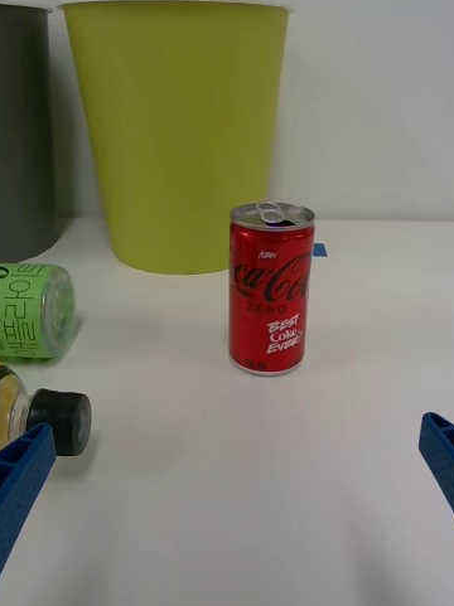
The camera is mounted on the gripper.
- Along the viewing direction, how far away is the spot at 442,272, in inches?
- about 18.9 in
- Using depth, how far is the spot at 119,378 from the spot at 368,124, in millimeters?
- about 423 mm
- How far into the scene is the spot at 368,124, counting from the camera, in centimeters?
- about 56.6 cm
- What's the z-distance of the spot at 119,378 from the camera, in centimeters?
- about 32.7 cm
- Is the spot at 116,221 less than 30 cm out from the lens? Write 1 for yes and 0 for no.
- 0
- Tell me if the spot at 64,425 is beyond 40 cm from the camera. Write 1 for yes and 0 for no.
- 0
